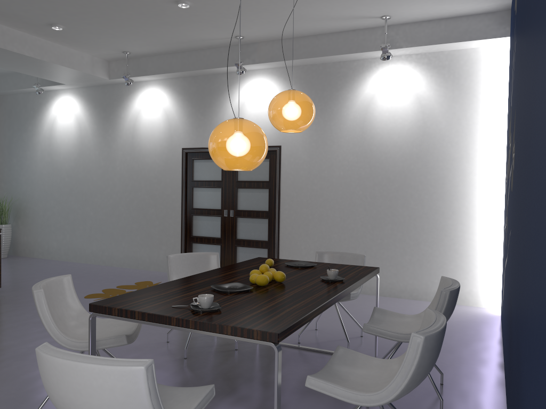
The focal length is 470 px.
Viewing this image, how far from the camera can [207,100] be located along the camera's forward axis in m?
7.45

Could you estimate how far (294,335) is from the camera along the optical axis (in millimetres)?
4600

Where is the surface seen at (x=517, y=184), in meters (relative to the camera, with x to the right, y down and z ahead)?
(1.39, -0.11, 2.68)

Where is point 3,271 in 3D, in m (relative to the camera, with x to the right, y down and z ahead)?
(-4.39, 1.09, 7.72)

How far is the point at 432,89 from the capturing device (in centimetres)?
603

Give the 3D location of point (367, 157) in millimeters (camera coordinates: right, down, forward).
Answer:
(1274, -639, 6402)

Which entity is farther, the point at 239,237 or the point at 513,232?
the point at 239,237

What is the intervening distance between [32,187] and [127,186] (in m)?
2.36

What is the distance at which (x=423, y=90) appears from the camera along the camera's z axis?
6.08 meters

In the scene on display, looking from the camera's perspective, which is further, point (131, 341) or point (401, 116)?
point (401, 116)

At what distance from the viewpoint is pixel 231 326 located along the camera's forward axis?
2.18m

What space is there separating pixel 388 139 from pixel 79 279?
196 inches

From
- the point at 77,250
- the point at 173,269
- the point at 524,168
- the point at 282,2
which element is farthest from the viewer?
the point at 77,250

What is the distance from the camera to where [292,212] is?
22.6 ft

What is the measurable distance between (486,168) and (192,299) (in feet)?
14.6

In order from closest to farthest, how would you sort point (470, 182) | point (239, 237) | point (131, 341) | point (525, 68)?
point (525, 68) → point (131, 341) → point (470, 182) → point (239, 237)

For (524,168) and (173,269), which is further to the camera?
(173,269)

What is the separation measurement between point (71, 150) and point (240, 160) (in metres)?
7.02

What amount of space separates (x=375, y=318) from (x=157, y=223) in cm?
523

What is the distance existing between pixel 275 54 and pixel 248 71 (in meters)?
0.66

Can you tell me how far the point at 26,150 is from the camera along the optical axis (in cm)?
922

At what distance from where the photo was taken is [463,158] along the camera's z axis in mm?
5892

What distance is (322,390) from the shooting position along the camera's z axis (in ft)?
7.37
